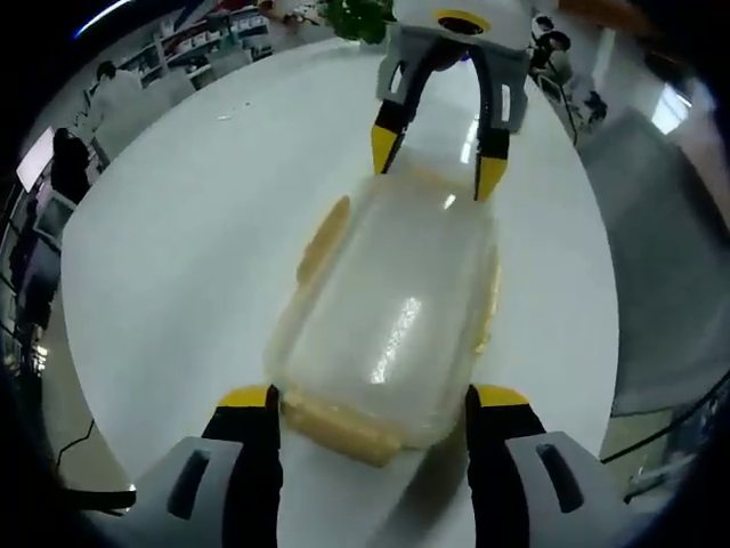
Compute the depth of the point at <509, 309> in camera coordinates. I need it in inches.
approximately 5.7 in
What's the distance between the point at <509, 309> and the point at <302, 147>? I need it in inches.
approximately 9.7 in
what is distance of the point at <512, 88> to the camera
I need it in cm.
approximately 10.4 cm
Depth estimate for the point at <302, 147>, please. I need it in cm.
approximately 22.9 cm
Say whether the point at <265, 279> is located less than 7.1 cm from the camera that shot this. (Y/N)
N
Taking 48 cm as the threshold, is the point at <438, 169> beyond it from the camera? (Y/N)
N
